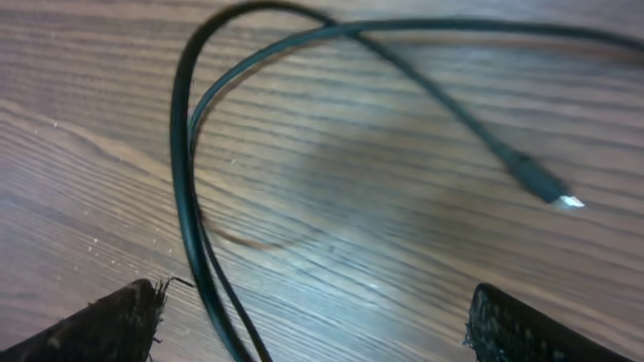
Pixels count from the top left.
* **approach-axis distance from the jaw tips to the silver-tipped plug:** 7.0 centimetres.
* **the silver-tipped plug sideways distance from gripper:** Right 12.3 centimetres.
